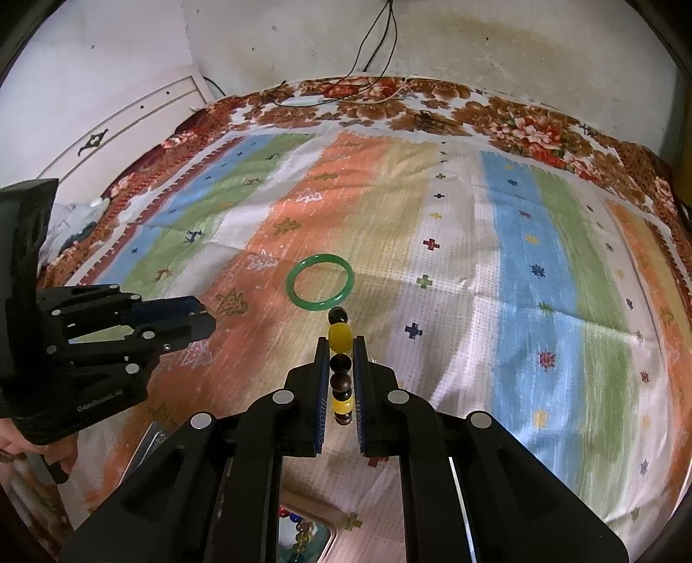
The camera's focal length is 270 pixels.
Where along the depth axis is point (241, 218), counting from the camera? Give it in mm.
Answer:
375
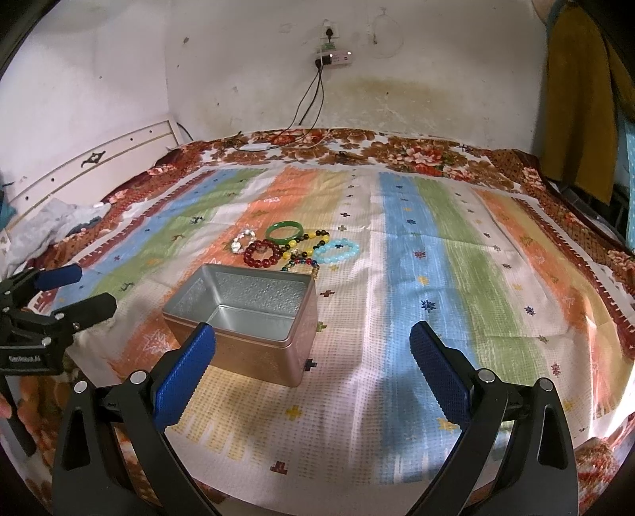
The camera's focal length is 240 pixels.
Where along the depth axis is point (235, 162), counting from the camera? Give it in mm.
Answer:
915
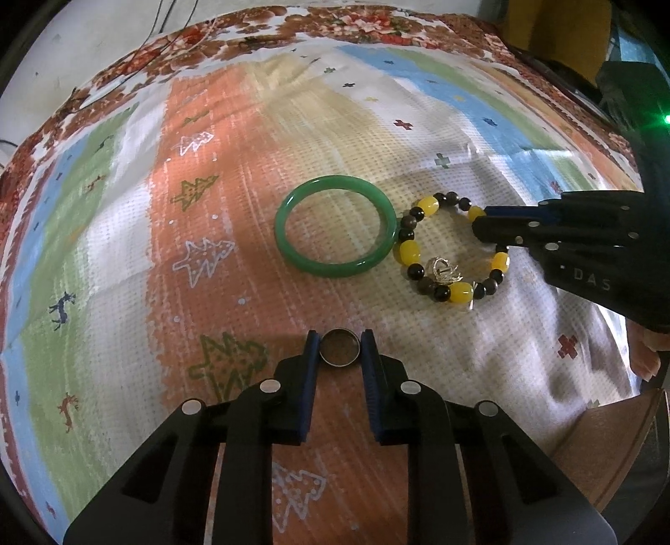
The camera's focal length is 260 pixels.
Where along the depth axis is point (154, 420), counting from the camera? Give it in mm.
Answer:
92
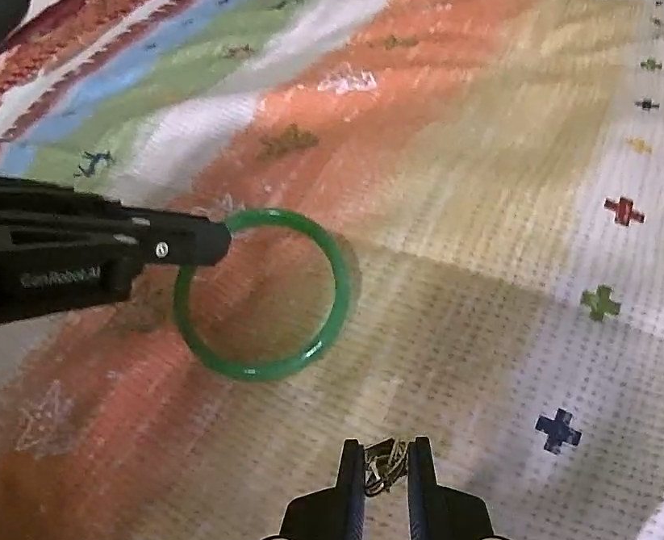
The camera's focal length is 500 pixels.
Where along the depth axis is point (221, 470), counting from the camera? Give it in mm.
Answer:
172
